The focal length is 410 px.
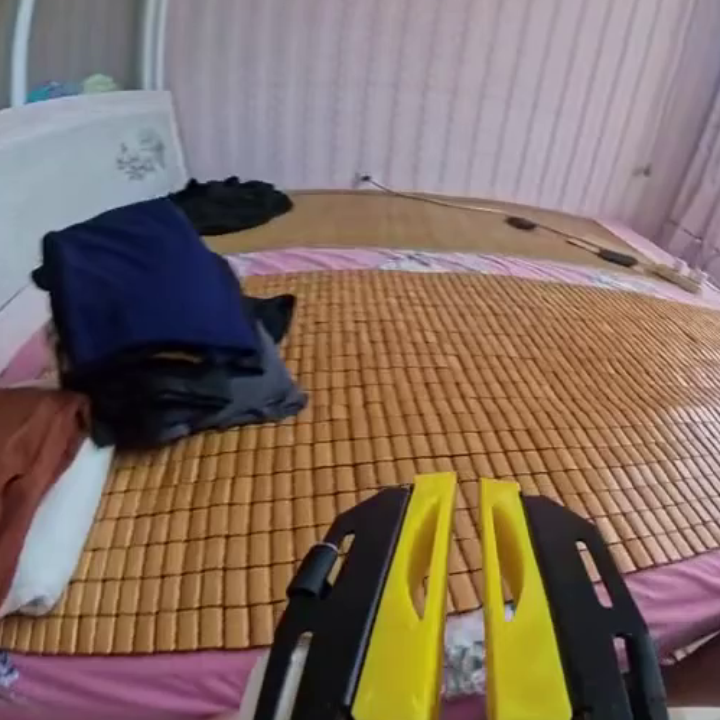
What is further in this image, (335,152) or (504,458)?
(335,152)

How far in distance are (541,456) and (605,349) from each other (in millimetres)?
530

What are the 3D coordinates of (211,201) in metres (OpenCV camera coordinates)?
(-0.753, -0.800, 1.973)

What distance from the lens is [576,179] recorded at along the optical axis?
2549 mm

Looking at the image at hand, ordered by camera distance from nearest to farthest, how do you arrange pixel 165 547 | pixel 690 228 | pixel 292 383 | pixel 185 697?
pixel 185 697 → pixel 165 547 → pixel 292 383 → pixel 690 228

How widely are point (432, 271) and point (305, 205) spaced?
1.163 metres

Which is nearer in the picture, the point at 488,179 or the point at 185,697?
the point at 185,697

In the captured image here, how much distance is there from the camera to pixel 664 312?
1.266m

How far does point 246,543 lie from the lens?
51.6 cm

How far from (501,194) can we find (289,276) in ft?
6.465

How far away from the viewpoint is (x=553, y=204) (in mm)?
2655

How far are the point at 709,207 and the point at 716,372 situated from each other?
87.15 inches

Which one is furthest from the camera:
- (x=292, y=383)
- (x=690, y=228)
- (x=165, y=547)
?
(x=690, y=228)

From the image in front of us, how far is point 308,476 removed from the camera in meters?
0.611

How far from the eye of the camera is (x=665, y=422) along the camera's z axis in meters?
0.719

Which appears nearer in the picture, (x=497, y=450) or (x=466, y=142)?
(x=497, y=450)

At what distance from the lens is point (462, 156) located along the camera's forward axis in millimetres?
2523

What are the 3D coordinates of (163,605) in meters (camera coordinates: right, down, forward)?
(-0.274, 0.286, 0.440)

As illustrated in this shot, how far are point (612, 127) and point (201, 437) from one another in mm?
3099

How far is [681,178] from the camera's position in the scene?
7.940 ft

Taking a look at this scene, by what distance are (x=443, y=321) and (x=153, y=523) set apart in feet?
2.648

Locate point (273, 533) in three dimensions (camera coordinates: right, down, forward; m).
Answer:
(-0.128, 0.228, 0.527)

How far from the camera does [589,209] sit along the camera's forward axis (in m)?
2.655
